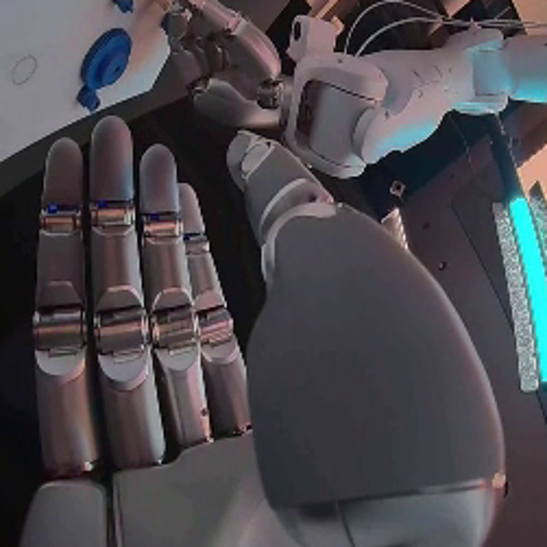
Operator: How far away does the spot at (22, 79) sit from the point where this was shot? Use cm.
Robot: 16.5 centimeters.
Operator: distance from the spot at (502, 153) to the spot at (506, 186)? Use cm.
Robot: 8.2 centimeters.
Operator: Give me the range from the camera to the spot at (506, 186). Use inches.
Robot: 22.0 inches.
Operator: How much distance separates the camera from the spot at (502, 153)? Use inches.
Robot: 23.0 inches.
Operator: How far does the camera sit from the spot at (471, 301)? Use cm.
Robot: 166.7 centimeters.
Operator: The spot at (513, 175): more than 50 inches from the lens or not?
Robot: No.
